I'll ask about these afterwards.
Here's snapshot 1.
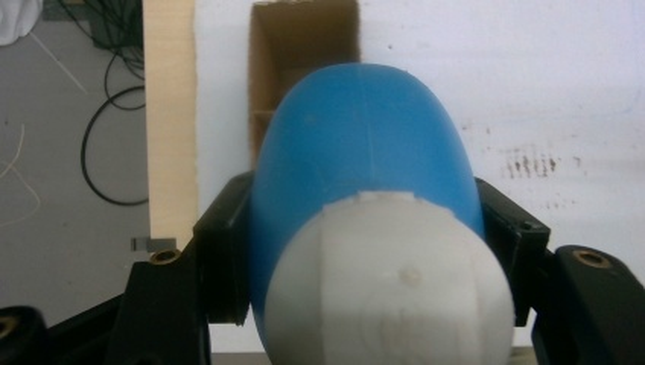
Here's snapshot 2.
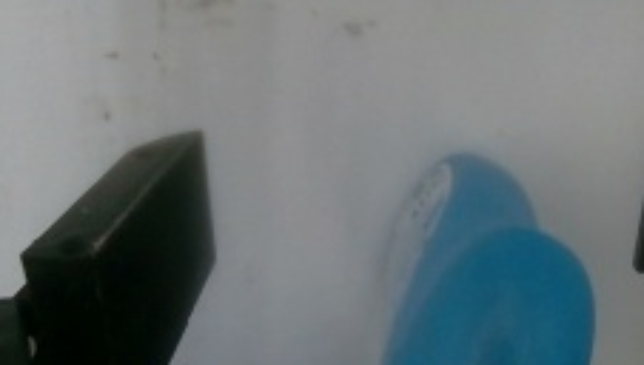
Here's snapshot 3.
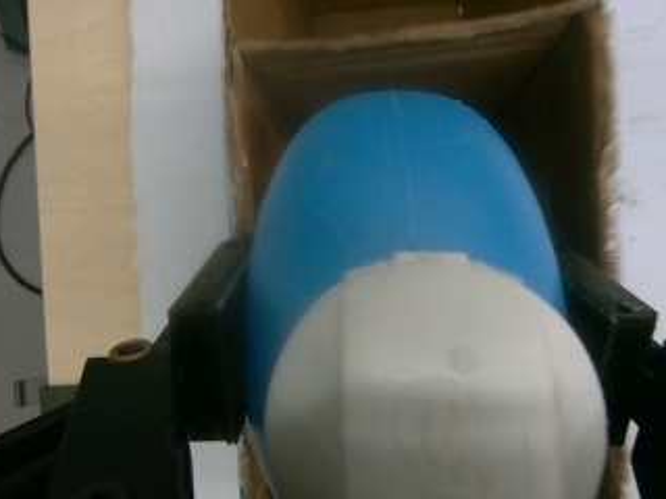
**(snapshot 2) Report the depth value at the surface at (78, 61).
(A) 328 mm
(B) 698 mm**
(A) 328 mm

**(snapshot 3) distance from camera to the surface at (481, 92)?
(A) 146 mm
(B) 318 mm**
(A) 146 mm

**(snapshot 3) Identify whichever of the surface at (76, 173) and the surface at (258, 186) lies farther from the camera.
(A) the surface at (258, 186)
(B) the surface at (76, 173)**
(B) the surface at (76, 173)

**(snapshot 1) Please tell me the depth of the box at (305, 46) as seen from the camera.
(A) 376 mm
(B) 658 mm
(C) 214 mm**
(A) 376 mm

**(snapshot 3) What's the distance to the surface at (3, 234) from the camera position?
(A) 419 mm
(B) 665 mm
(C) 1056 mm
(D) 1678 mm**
(C) 1056 mm

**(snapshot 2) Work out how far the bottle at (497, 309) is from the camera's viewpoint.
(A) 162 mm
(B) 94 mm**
(A) 162 mm

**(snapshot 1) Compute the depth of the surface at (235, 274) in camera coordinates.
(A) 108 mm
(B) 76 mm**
(B) 76 mm

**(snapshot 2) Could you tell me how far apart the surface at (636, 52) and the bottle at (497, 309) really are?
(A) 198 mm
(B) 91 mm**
(A) 198 mm

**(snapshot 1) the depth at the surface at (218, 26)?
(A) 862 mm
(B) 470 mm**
(B) 470 mm

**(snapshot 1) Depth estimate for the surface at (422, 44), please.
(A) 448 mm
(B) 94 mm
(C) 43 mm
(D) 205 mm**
(A) 448 mm

